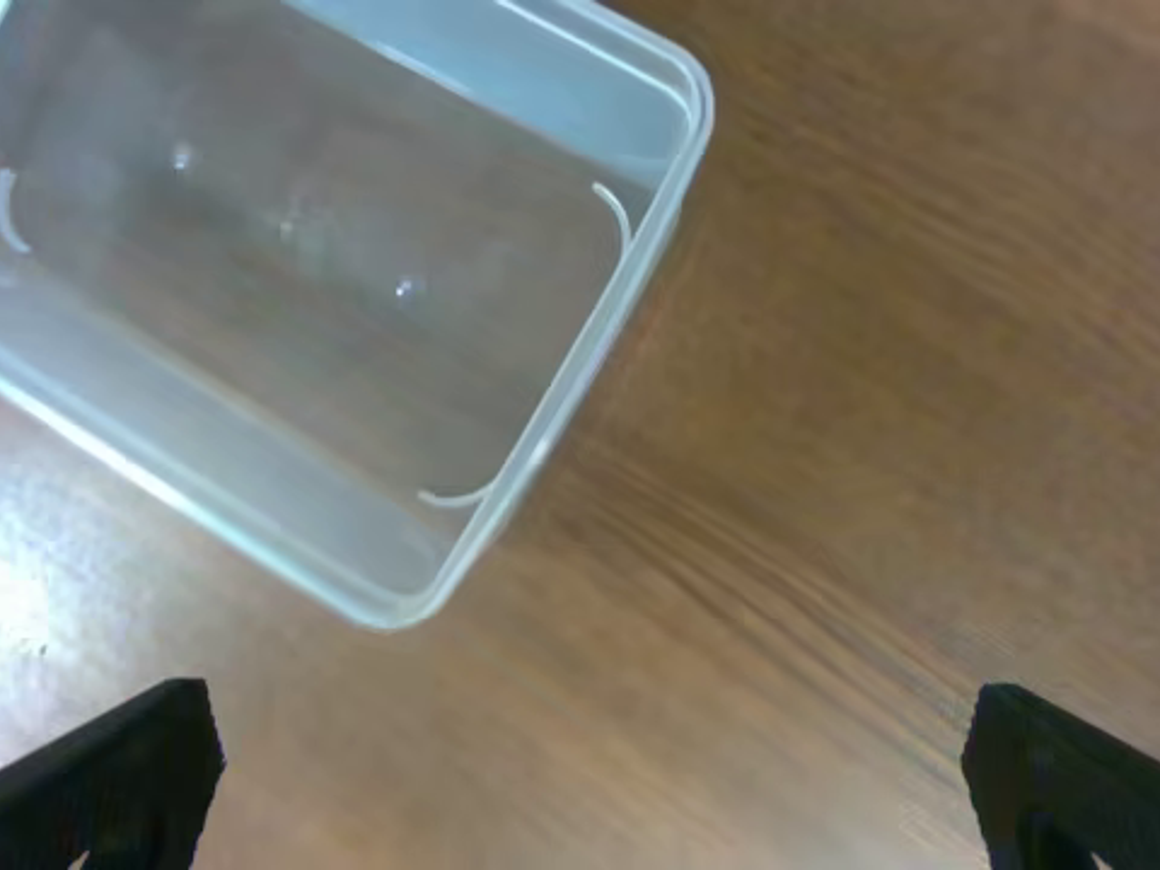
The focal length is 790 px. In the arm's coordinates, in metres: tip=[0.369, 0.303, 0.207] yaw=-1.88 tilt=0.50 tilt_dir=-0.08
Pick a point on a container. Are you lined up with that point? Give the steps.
Container: pixel (264, 225)
Spot straight below the gripper: (652, 550)
Offset right in the picture ~ -0.167 m
Offset up in the picture ~ 0.136 m
Picture right, in the arm's axes = (cos(yaw), sin(yaw)) = (cos(-1.88), sin(-1.88)) = (-0.304, -0.953)
Picture up, in the arm's axes = (-sin(yaw), cos(yaw)) = (0.953, -0.304)
Move = offset right * picture right + offset up * picture up = -0.167 * (-0.304, -0.953) + 0.136 * (0.953, -0.304) = (0.180, 0.118) m
Target = tip + move = (0.369, 0.303) + (0.180, 0.118) = (0.549, 0.421) m
Length of the move = sqrt(0.180**2 + 0.118**2) = 0.215 m
Lined up (within 0.02 m)? 0.215 >= 0.02, so no
